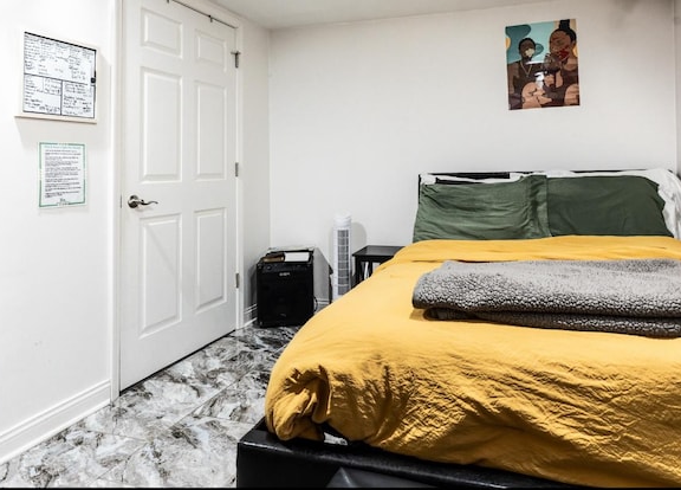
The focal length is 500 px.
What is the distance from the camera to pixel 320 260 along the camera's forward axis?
392 centimetres

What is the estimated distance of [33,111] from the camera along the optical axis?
1.96 m

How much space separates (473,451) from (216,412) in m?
1.48

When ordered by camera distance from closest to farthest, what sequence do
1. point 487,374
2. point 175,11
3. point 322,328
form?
1. point 487,374
2. point 322,328
3. point 175,11

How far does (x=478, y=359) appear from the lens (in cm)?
112

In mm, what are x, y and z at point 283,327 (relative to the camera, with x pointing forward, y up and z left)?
(3599, -584, 408)

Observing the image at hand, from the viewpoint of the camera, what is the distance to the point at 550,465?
3.43 feet

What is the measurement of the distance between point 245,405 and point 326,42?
2.65 meters

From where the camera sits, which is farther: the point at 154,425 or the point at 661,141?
the point at 661,141

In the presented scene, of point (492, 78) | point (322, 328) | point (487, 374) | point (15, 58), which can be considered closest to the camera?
point (487, 374)

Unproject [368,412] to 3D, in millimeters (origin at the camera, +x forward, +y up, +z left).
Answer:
(1153, -380, -63)

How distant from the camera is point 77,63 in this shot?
85.8 inches

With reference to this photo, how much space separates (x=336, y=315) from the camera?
1409mm

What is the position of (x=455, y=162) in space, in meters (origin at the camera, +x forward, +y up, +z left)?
(3.48, 0.57, -0.80)

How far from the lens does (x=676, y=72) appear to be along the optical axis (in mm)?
2977

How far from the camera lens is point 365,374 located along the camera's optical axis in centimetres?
116

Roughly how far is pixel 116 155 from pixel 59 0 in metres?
0.69

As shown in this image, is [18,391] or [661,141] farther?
[661,141]

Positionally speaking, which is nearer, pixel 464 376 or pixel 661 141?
pixel 464 376

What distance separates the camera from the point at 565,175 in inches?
117

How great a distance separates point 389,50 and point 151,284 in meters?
2.27

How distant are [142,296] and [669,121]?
3239mm

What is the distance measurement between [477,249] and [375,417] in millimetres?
1403
